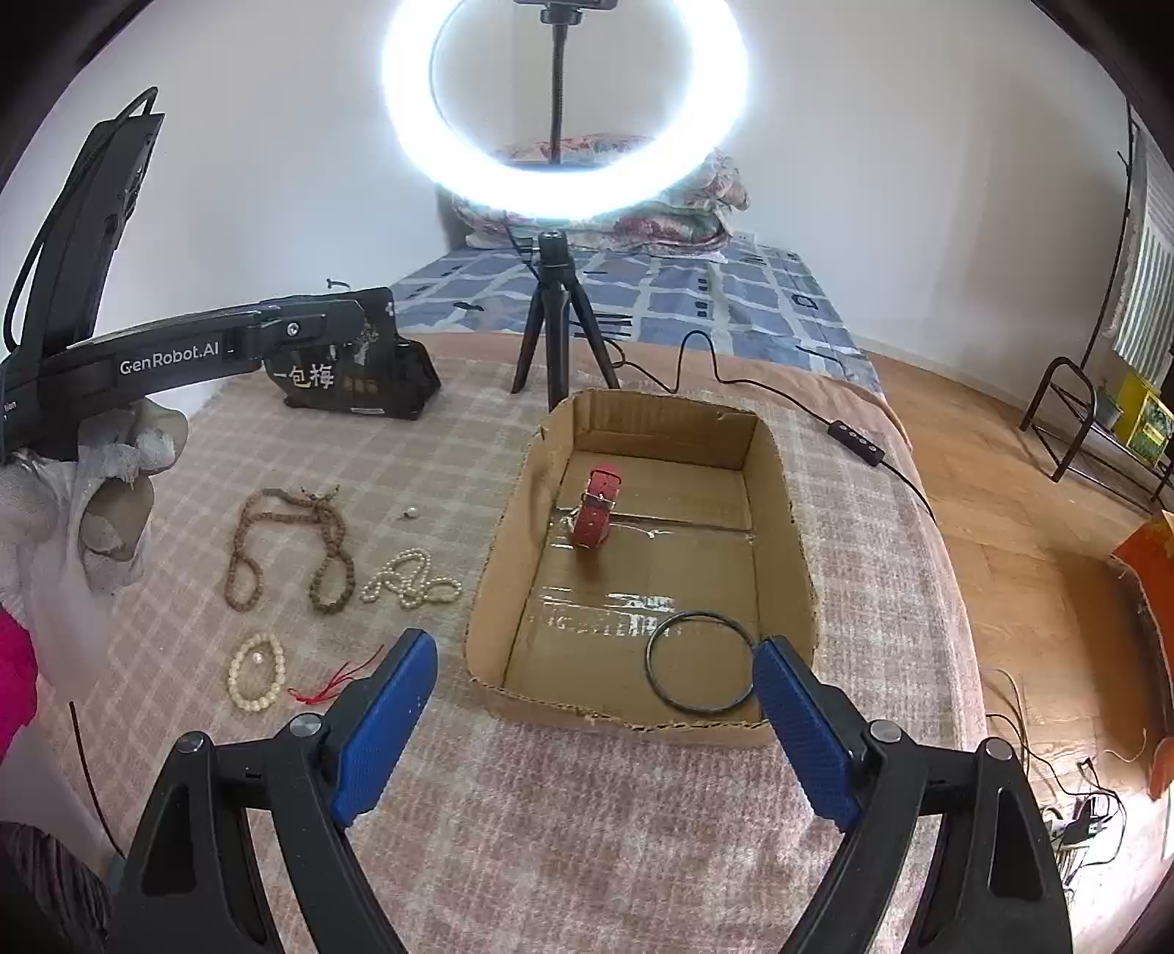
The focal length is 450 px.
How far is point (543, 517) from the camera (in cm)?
32.9
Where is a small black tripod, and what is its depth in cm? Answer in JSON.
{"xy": [560, 289], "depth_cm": 35.2}
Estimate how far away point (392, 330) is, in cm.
38.5
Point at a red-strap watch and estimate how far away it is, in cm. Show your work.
Position in the image: (588, 525)
Edge pixels: (583, 547), (602, 468)
Size in the image = √((602 − 583)² + (547 − 468)²) = 81 px
Real size ≈ 5.6 cm
Depth = focal length × real size / size in the image = 450 × 5.6 / 81 = 31.1 cm
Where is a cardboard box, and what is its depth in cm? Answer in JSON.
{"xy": [564, 621], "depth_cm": 28.1}
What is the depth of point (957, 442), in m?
1.038
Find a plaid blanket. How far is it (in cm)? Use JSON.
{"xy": [507, 836], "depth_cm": 19.1}
